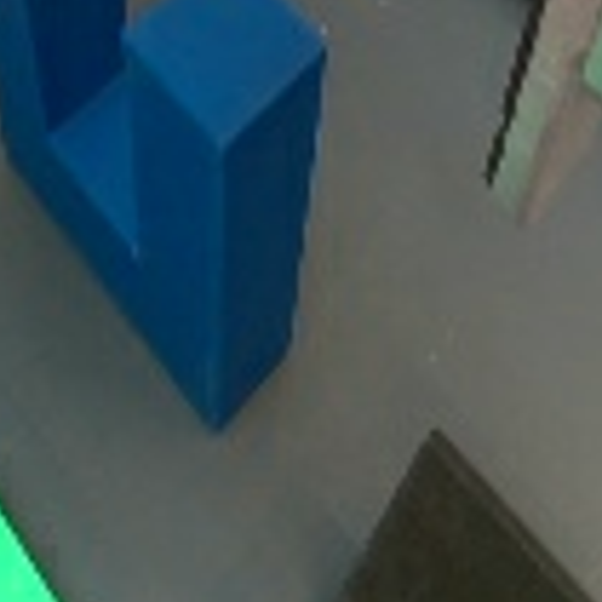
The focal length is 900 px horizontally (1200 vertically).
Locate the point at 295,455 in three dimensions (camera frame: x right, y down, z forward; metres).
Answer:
(-0.002, 0.031, 0.254)

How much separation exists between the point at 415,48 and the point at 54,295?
0.141 m

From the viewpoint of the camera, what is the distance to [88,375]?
25.7 centimetres

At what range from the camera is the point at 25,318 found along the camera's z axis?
0.262 m

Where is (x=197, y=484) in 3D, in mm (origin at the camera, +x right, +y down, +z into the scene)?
(-28, 36, 248)

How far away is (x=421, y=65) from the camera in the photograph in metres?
0.313

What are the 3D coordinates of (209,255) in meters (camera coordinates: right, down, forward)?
(-0.020, -0.008, 0.197)

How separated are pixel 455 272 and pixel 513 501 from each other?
55mm

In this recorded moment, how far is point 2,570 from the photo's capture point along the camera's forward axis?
205 millimetres

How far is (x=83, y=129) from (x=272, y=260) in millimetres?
68

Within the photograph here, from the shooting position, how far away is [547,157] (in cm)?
12.5

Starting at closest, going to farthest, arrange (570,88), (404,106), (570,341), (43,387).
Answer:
(570,88), (43,387), (570,341), (404,106)

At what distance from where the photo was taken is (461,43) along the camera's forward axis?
319mm

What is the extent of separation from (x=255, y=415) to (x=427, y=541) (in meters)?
0.059

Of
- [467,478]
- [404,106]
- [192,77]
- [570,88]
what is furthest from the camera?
[404,106]

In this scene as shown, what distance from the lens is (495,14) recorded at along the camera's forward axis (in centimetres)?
32.6

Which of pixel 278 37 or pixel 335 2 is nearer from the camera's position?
pixel 278 37

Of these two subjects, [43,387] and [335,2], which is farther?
[335,2]

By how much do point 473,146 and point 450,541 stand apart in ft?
0.385

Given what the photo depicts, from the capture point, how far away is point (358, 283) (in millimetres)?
277

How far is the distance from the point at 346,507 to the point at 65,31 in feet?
0.396

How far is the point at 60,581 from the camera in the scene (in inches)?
9.26

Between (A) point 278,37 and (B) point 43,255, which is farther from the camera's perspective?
(B) point 43,255
